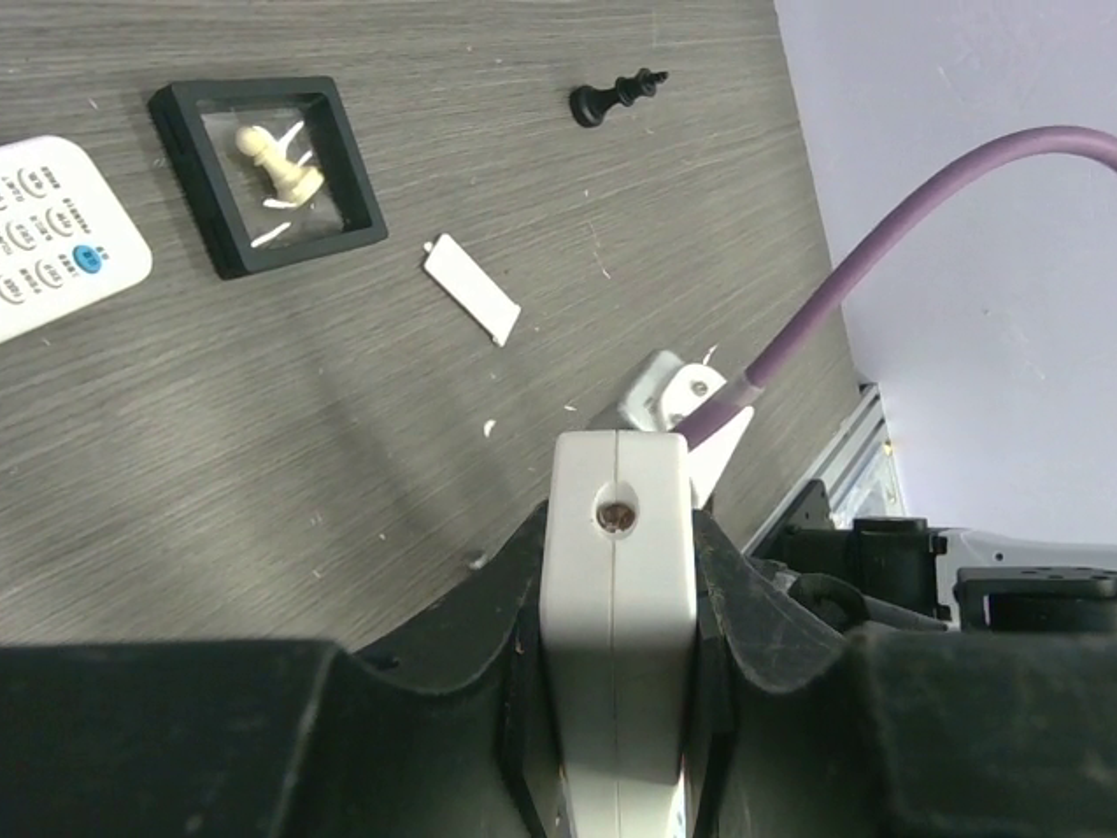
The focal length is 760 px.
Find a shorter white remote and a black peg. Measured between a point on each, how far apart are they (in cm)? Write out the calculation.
Shorter white remote: pixel (16, 241), depth ~ 22.3 cm
Black peg: pixel (593, 100), depth ~ 46.7 cm
Gap across the image ~ 21.5 cm
Depth gap = 46.7 - 22.3 = 24.4 cm
Distance = sqrt(gap across the image**2 + depth gap**2) = sqrt(21.5**2 + 24.4**2) = 32.5 cm
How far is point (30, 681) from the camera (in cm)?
3.3
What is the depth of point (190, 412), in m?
0.279
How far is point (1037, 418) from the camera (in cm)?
78.4
